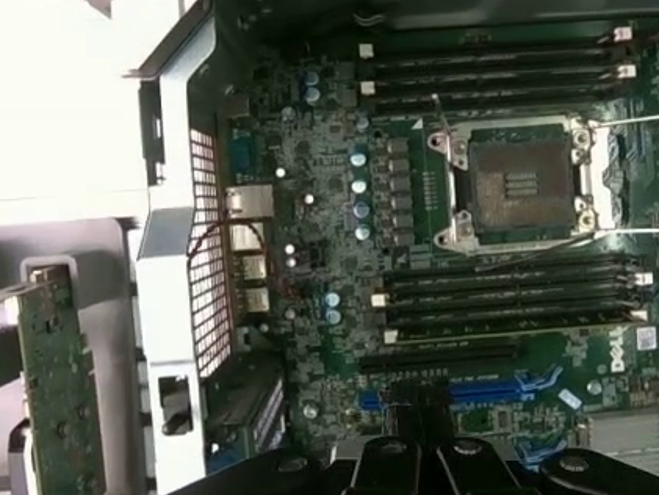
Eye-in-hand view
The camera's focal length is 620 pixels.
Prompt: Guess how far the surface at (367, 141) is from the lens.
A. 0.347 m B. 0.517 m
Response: A.

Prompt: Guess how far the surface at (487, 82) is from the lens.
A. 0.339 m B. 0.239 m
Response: A.

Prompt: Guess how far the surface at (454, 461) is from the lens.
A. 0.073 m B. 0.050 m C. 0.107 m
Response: C.

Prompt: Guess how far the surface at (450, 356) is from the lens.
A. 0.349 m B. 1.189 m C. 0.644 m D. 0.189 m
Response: A.

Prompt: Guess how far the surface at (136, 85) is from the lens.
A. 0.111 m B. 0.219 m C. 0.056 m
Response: B.

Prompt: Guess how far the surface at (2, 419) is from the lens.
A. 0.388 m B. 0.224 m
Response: A.

